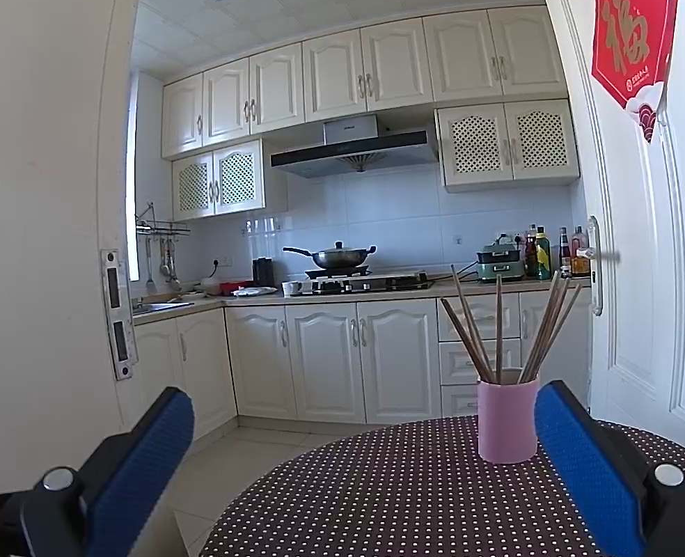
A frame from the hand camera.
Depth of pixel x=673, y=337 from the viewer (meters)?
0.56
Which is nearest the camera out of pixel x=229, y=343 and pixel x=559, y=40?
pixel x=559, y=40
Tell me how much more distant pixel x=226, y=243 is than pixel x=302, y=416. Answer in meters.
0.64
